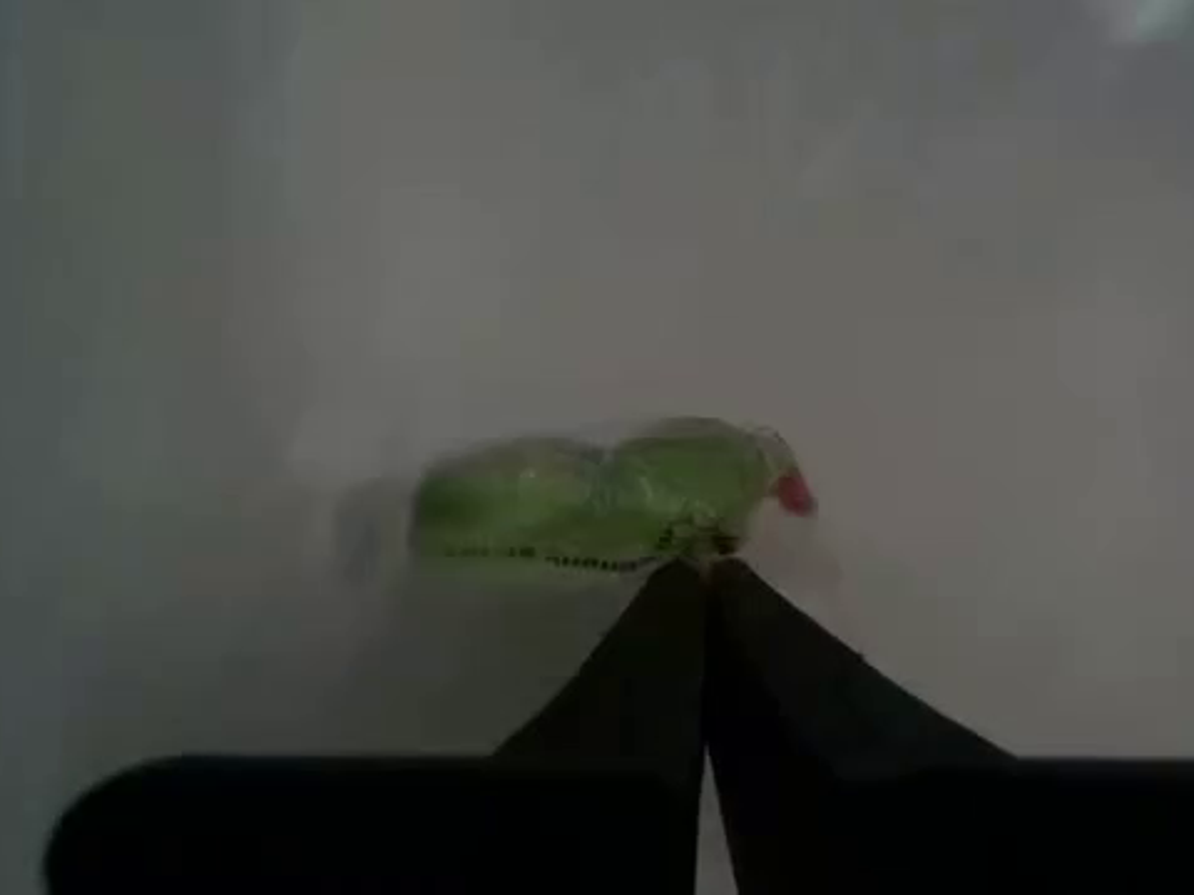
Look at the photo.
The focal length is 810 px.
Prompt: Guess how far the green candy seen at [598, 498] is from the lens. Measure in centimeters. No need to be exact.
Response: 12 centimeters.

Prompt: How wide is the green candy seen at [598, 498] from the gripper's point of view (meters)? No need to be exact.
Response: 0.02 meters.

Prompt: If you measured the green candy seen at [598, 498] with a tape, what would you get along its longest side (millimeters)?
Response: 60 millimeters.

